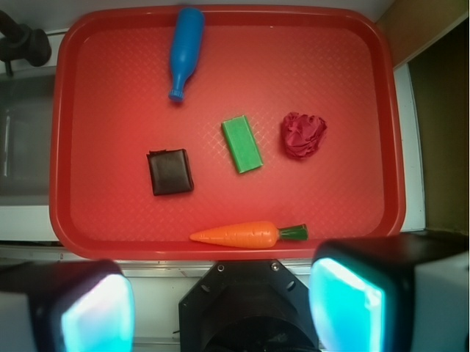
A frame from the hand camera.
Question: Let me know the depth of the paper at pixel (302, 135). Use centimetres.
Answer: 27.3 cm.

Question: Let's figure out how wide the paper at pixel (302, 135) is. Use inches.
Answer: 1.8 in.

